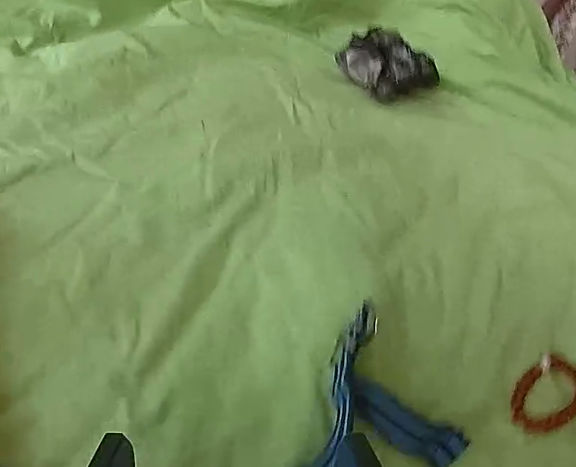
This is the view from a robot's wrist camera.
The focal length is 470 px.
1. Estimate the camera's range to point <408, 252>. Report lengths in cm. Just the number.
26.9
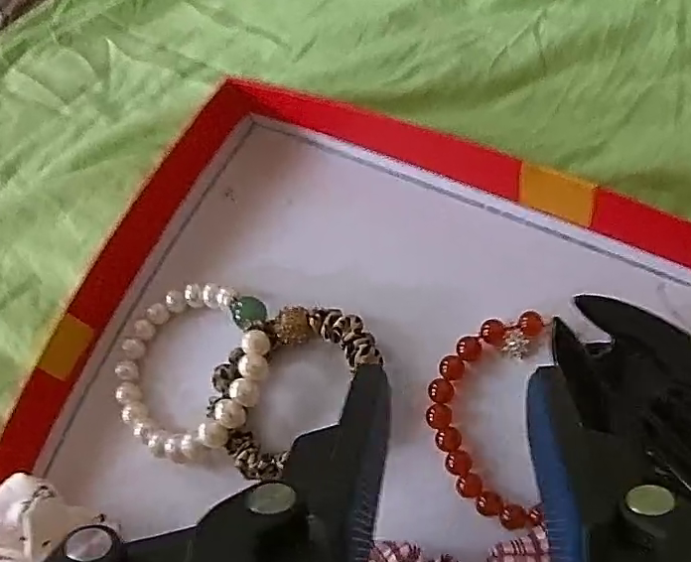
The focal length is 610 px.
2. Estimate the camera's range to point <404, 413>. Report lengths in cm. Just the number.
18.8
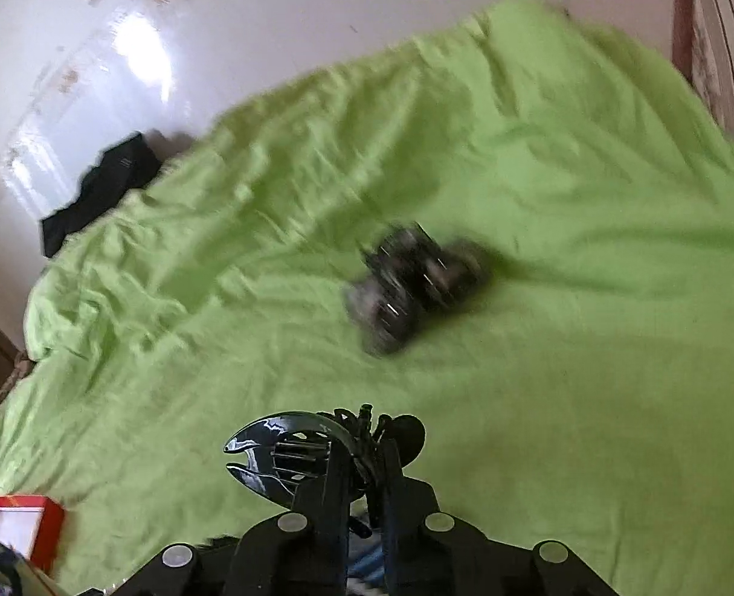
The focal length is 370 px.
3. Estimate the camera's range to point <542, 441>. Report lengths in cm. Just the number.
15.8
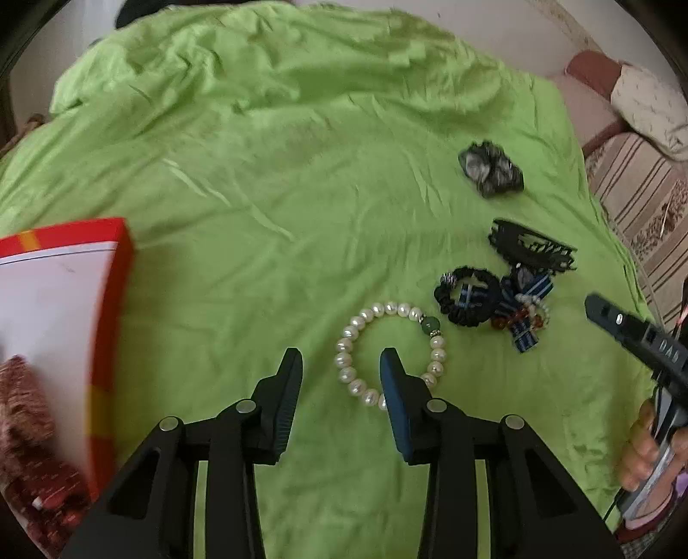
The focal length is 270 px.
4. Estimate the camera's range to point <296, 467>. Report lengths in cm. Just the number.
10.5
